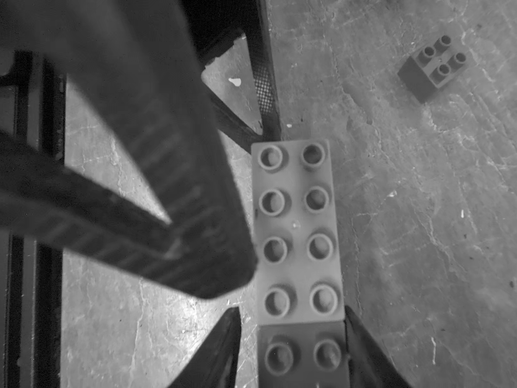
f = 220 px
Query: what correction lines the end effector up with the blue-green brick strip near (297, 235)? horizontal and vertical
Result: Aiming the tool tip at the blue-green brick strip near (297, 235) without moving forward requires 0.3 centimetres to the right and 3.9 centimetres up.
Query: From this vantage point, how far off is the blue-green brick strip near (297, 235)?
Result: Seen from the camera, the blue-green brick strip near (297, 235) lies at a depth of 8.1 centimetres.
